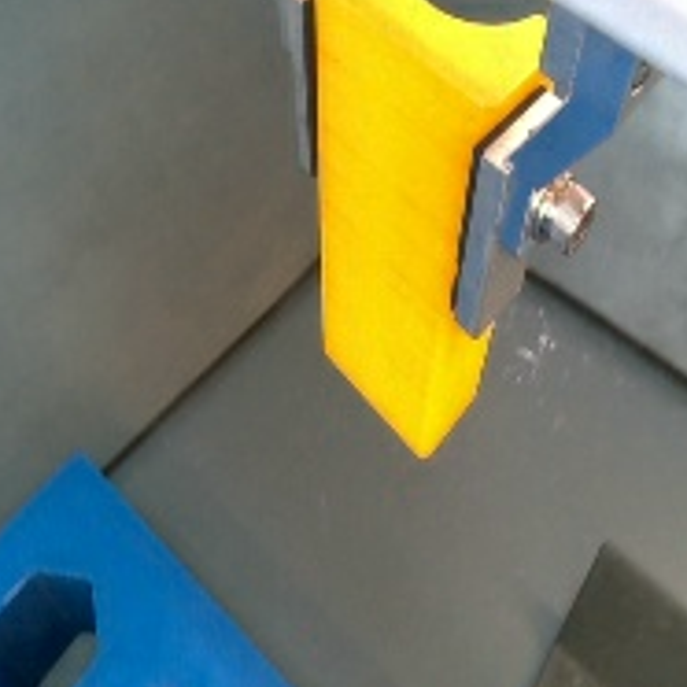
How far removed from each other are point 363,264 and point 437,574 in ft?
0.520

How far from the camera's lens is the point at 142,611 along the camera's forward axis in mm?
218

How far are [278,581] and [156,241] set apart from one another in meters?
0.148

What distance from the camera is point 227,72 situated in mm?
337

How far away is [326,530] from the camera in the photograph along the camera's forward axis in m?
0.287

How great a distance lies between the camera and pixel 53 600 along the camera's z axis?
0.237 metres

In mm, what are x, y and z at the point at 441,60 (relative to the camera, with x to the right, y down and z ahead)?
(19, -42, 113)

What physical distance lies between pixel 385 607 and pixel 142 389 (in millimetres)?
150

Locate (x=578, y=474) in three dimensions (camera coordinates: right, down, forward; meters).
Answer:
(0.123, 0.052, 0.300)

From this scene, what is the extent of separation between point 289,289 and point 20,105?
158 millimetres

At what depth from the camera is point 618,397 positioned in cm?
32.3

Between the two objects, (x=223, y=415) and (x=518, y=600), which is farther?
(x=223, y=415)

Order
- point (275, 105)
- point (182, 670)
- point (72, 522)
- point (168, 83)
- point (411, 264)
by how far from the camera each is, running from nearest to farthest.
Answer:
1. point (411, 264)
2. point (182, 670)
3. point (72, 522)
4. point (168, 83)
5. point (275, 105)

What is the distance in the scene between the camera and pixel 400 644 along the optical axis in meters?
0.259

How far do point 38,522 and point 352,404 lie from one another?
15.7 cm

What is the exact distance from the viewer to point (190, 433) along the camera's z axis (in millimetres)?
316

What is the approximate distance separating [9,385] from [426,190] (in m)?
0.232

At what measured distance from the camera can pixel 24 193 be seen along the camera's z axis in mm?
279

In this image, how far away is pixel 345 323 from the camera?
0.586 feet

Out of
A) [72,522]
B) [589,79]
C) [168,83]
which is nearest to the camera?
[589,79]

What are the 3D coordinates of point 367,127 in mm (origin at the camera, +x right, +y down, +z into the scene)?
(6, -37, 133)

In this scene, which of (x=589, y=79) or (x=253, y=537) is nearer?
(x=589, y=79)

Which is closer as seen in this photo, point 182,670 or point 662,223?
point 182,670
